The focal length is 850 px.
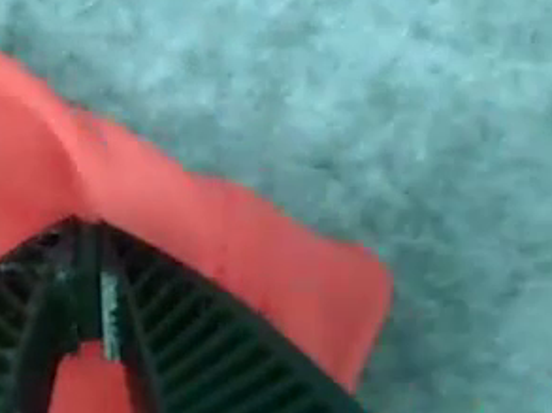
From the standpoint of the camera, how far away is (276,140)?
120 millimetres

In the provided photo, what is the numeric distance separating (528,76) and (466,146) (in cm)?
1.2

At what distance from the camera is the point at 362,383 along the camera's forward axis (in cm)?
13.8

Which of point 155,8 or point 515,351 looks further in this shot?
point 515,351

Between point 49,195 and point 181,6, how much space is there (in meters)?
0.03

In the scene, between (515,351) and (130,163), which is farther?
(515,351)

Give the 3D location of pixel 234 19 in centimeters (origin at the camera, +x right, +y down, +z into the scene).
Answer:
(-0.5, -2.5, 11.3)

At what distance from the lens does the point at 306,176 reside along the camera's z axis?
123mm

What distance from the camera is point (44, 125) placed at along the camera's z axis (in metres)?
0.11

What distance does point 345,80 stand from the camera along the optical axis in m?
0.12

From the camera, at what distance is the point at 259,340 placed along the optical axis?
0.10 m

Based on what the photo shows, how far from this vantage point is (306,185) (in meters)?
0.12

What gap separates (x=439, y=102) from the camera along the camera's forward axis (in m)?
0.12

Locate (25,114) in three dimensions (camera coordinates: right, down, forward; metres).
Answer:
(-0.034, -0.012, 0.112)

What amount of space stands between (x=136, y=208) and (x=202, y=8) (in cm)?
2.9

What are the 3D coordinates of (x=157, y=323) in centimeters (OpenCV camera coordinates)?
(-1.5, 1.5, 10.8)

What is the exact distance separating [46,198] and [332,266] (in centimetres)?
4.2

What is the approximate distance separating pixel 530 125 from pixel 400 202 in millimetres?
21

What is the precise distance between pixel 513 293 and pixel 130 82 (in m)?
0.07

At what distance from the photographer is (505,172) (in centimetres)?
12.7
